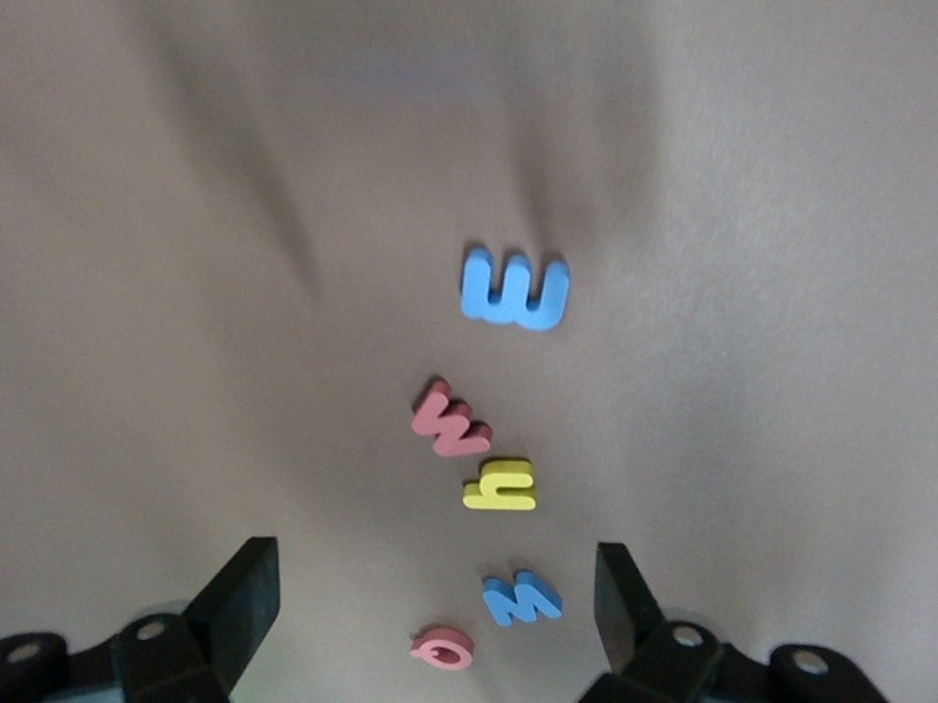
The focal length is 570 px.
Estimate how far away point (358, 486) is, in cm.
27.9
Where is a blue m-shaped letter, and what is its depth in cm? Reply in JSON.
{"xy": [509, 306], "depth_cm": 20.2}
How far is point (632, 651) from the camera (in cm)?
11.5
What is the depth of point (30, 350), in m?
0.27
